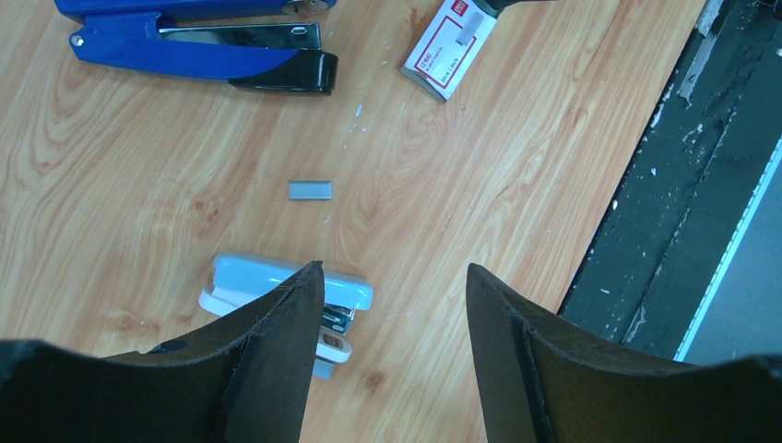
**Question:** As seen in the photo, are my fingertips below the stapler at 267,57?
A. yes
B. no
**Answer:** A

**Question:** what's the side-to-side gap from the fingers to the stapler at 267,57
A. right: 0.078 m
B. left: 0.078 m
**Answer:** B

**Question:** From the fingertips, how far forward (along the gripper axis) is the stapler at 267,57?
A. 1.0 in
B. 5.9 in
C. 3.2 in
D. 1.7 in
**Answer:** B

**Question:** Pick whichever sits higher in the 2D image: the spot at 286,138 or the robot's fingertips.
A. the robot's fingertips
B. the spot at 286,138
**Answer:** B

